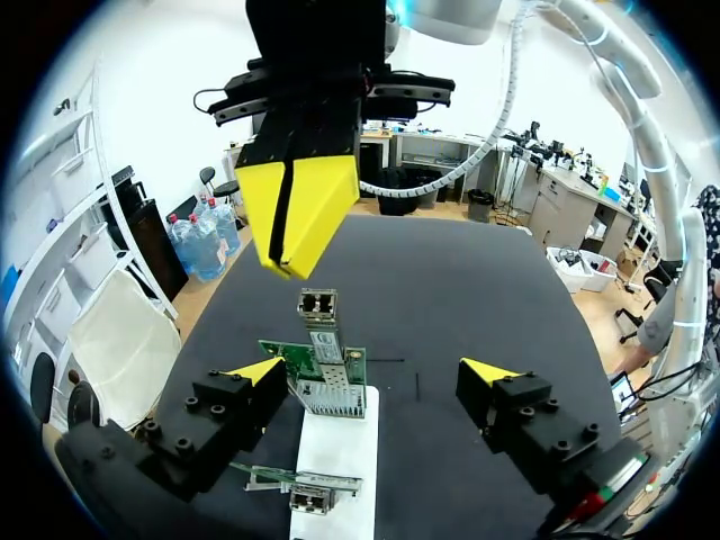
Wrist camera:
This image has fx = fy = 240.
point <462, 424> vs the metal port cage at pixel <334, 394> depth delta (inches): 1.7
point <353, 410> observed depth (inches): 7.7
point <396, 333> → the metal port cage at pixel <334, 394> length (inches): 6.2
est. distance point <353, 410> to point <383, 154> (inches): 83.6
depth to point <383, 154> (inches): 76.2
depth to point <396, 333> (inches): 12.3
